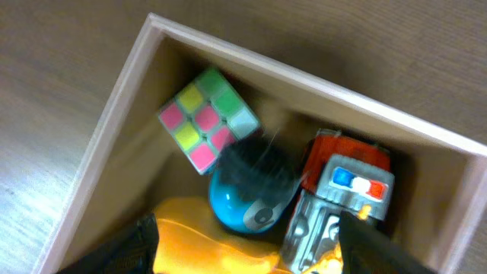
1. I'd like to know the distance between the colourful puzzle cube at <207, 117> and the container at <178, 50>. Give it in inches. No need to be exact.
Around 2 inches.
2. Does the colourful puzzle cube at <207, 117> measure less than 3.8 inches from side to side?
Yes.
